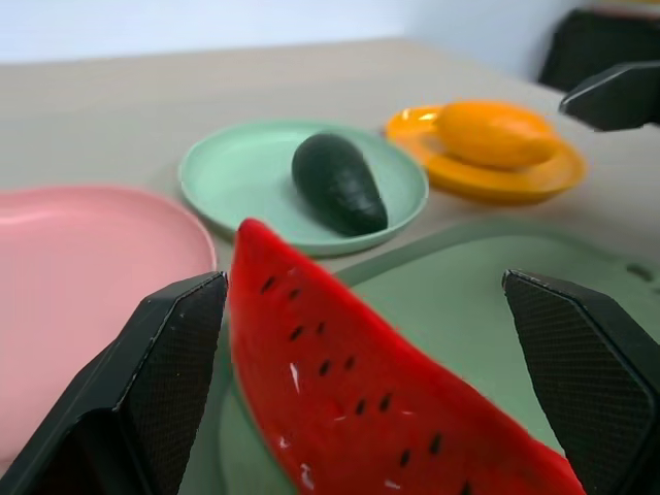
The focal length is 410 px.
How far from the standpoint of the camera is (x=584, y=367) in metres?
0.071

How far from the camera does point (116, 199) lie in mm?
278

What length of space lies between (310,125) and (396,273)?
0.687ft

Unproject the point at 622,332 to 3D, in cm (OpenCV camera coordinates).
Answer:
(4.9, 1.4, 6.7)

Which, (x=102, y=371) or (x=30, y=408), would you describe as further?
(x=30, y=408)

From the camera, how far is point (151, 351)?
0.064 m

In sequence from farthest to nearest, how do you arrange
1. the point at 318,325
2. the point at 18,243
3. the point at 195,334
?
1. the point at 18,243
2. the point at 318,325
3. the point at 195,334

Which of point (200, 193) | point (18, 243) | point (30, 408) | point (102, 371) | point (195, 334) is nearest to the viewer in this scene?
point (102, 371)

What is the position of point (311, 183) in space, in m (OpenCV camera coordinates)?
(-0.012, -0.045, 0.282)

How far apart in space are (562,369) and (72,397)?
3.33 inches

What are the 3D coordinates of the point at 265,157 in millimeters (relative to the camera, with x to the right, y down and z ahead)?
(-58, -82, 364)

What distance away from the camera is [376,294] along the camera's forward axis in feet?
0.792

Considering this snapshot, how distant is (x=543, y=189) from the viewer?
1.142 ft

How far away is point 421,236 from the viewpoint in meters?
0.297

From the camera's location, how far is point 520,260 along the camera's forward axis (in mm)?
280

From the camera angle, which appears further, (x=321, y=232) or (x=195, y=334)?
(x=321, y=232)

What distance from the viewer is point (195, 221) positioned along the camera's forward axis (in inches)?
9.95

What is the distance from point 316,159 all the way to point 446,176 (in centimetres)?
13.0

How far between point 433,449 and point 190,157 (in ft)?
0.957

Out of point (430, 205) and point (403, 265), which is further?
point (430, 205)

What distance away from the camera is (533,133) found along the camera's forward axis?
339mm

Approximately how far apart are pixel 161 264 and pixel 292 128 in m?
0.215

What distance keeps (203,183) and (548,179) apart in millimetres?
299
